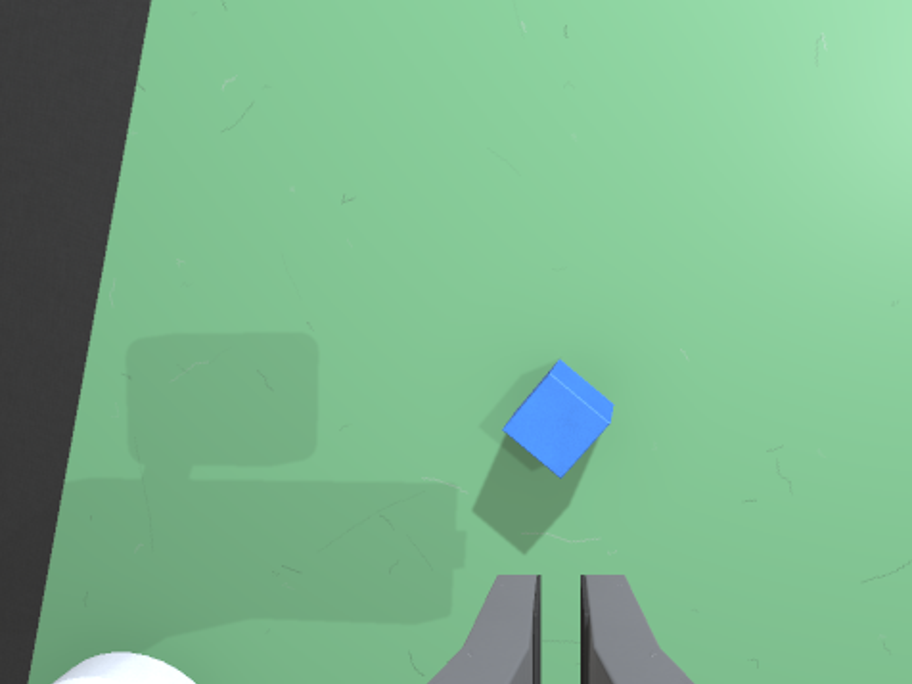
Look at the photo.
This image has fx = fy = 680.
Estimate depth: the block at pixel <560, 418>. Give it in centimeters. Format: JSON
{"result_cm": 22.8}

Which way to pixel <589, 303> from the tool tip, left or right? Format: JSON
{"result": "right"}

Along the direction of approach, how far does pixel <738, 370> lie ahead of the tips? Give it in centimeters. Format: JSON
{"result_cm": 12.1}

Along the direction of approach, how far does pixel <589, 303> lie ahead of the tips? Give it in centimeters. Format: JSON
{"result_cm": 12.3}

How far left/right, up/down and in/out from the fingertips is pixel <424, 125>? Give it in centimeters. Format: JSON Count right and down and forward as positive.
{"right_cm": -4.9, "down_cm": -13.3, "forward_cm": 11.9}

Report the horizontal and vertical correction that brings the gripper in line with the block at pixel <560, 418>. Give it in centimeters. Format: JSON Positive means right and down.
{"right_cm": 0.0, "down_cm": -3.0}

